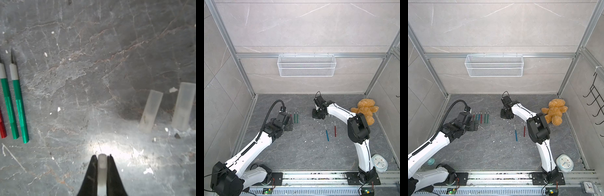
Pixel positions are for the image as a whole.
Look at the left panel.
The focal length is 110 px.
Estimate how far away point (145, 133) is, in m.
0.12
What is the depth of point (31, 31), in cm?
14.2
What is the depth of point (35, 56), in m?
0.15
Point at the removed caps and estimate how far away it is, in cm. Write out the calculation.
Location: (184, 105)
Edge pixels: (178, 130), (188, 82)
Span in pixels = sqrt((188 - 178)^2 + (130 - 82)^2) = 49 px
True span: about 4.5 cm
Distance from the camera = focal length * true span / span in pixels = 110 * 4.5 / 49 = 10.1 cm
